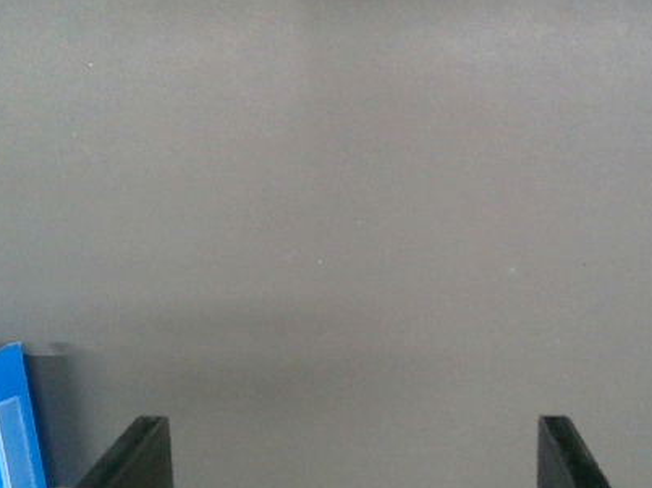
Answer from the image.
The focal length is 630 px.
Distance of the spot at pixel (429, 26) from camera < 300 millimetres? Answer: Nope.
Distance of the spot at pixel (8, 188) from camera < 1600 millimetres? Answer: Yep.
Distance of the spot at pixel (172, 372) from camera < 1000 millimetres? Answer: Yep.
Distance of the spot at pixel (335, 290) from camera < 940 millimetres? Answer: Yep.
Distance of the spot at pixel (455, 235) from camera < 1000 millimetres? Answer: Yep.
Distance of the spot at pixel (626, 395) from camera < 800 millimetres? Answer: Yep.
